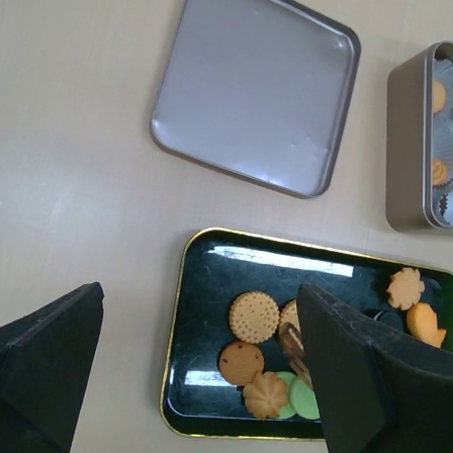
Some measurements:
If we only count the gripper's forward direction, how far is the dark tray at (227, 263) from the fingertips (cm)? Just the number.
14.0

find the forward offset of the green cookie at (300, 394) from the fingertips along the tool axis
[cm] Just the number.
4.3

What's the lateral misalignment of the green cookie at (300, 394) relative to the jaws (cm)? Just the number. Positive means right.
+8.5

For the dark tray at (227, 263), what's the left/right correction for the gripper (cm)? Just the number. Count right as positive.
+1.7

